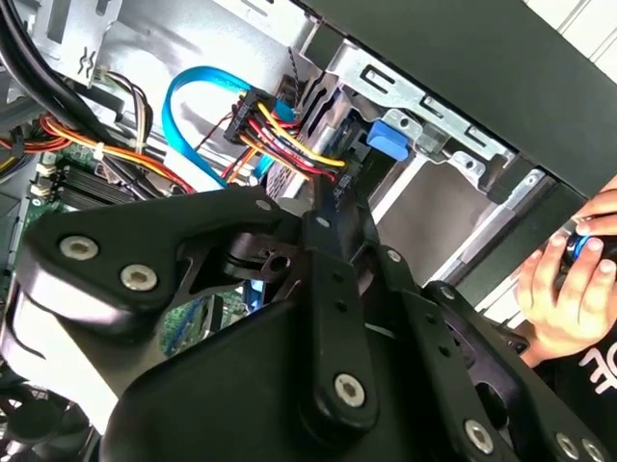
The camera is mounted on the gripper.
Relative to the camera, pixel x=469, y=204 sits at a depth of 20.6cm.
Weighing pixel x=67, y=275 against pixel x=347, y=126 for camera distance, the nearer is pixel x=67, y=275.
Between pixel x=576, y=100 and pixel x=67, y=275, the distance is 16.2cm.
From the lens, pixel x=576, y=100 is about 13.4cm away.
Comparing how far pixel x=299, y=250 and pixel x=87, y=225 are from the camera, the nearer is pixel x=87, y=225.
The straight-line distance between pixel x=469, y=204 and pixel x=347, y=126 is 9.0cm.
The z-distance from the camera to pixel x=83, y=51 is 21.5cm.
